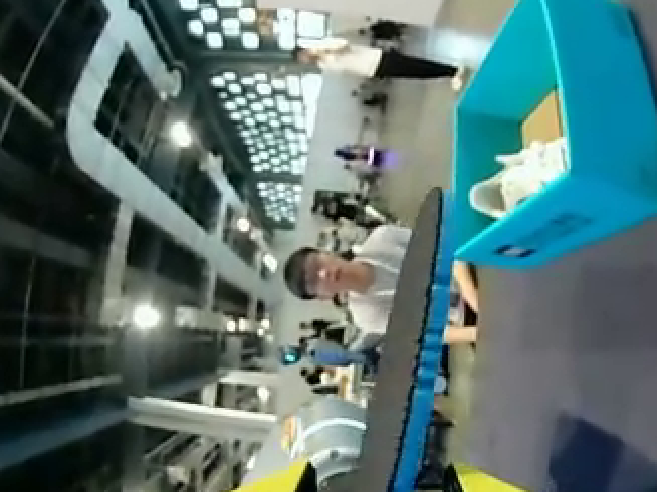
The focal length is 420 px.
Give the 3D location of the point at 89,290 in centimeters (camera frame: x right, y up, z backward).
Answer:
(-341.4, -49.8, -531.2)

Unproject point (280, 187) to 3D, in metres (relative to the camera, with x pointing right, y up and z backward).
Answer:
(-0.928, 1.122, -8.030)

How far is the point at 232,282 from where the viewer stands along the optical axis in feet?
25.744

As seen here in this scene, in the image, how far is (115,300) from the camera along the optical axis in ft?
19.110

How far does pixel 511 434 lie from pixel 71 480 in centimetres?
612.2

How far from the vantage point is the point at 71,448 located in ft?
14.809

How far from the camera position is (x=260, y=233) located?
7880mm

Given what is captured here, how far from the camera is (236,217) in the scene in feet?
25.855

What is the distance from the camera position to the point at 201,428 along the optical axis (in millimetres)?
5990

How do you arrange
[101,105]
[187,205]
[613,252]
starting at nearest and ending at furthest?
[613,252], [101,105], [187,205]

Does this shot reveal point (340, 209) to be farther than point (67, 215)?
Yes

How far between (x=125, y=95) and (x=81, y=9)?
1674 mm

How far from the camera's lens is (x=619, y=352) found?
0.383 m

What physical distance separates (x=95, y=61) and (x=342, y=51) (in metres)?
3.636

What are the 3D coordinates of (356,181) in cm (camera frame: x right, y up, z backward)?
(47.7, 113.5, -738.4)

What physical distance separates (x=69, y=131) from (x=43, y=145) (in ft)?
1.497

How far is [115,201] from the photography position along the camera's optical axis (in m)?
5.808

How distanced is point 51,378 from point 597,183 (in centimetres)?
596.3

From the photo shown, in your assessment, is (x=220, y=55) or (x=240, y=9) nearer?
(x=240, y=9)

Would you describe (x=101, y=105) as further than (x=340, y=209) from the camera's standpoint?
No

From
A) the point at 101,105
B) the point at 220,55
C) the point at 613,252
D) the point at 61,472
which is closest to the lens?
the point at 613,252

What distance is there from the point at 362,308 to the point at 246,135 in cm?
675.6

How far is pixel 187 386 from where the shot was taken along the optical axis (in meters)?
7.171
